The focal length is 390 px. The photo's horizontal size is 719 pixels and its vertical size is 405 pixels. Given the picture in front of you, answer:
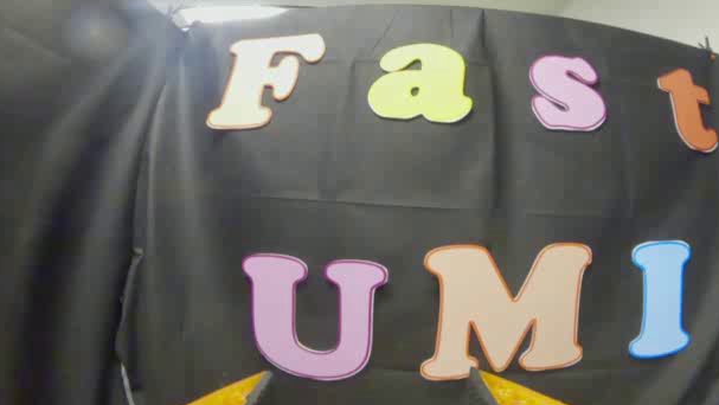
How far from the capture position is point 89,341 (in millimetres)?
711

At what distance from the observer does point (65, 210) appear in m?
0.73

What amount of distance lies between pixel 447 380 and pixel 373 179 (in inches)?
21.39

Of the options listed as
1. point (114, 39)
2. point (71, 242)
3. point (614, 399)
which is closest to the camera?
point (614, 399)

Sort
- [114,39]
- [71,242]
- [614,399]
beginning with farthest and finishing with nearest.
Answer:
[114,39], [71,242], [614,399]

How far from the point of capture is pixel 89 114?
2.635 feet

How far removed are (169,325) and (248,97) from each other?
2.422ft

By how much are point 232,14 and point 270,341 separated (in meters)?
1.35

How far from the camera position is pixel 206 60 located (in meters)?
1.13

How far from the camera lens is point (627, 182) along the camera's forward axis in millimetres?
769

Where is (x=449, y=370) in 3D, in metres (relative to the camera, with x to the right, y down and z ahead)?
(0.183, 0.398, 0.720)

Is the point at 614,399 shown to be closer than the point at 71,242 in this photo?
Yes

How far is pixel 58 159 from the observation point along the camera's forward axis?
0.71 meters

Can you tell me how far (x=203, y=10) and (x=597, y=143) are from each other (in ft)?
5.12

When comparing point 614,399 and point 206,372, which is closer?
point 614,399

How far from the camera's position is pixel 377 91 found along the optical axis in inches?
39.07

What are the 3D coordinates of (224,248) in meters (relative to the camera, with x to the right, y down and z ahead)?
(-0.334, 0.125, 0.910)

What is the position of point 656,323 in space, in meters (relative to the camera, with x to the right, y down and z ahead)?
(0.672, 0.308, 0.649)

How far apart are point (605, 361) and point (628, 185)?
0.48 m

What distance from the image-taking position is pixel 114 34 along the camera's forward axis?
86.0 centimetres

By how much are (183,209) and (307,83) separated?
51.5cm

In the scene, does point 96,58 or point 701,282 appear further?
point 96,58

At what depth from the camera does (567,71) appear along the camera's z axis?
0.91 m
